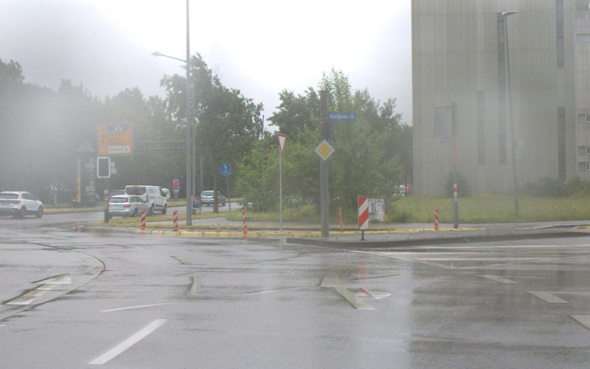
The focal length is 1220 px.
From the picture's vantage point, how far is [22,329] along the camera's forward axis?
11535 millimetres

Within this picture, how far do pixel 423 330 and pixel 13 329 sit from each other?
17711 mm

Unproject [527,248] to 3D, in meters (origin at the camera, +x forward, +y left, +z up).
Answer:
(27.78, -5.29, -1.44)

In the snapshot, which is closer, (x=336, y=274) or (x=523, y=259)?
(x=523, y=259)

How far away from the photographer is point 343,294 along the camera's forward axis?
28.3 metres

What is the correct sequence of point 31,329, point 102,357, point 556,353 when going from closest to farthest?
point 102,357
point 556,353
point 31,329

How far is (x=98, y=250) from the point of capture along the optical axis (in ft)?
182

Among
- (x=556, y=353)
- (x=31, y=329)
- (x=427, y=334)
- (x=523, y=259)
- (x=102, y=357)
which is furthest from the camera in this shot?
(x=427, y=334)

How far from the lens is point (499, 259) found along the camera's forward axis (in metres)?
23.6

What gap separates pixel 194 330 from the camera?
38.0 feet

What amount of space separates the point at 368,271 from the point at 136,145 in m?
29.1

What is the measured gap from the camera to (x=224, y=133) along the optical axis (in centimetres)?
7788

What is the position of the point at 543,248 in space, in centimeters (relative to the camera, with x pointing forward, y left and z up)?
(2792, -568, -145)

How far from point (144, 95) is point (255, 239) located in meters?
19.8

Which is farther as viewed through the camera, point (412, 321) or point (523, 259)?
point (412, 321)

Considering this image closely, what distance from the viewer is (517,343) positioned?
36.2 ft

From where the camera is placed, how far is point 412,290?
92.5 feet

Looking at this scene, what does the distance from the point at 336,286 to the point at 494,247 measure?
3.73 meters

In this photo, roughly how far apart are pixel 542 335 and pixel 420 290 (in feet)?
55.2

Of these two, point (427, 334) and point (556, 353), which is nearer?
point (556, 353)

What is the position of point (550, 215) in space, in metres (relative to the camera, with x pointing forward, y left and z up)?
(47.77, -10.00, -1.18)

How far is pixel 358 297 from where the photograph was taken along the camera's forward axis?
28.3m

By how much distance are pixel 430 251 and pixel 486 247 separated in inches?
52.0
